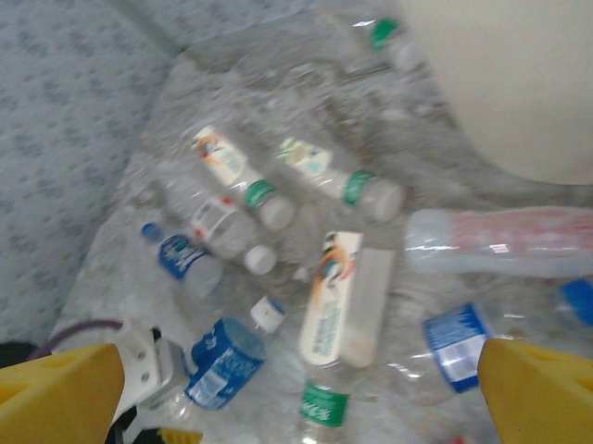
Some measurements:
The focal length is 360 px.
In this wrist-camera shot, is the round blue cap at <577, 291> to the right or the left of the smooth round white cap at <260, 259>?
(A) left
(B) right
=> (B) right
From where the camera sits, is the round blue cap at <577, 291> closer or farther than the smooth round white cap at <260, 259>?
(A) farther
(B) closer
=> (B) closer
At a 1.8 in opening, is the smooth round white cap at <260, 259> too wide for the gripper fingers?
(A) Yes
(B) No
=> (B) No
